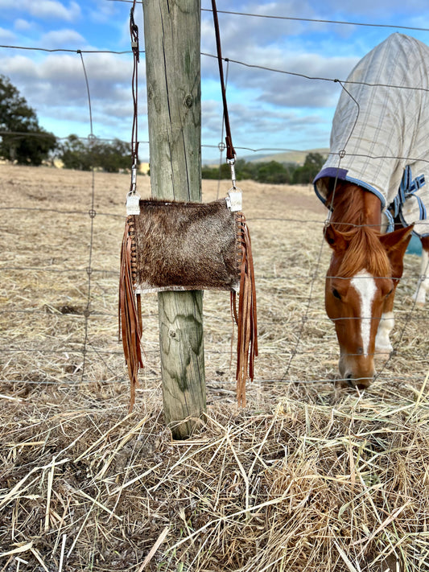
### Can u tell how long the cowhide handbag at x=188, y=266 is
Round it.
Around 19 inches

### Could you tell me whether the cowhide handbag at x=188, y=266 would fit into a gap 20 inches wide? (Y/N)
Y

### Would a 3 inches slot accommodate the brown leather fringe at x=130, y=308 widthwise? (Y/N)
Y

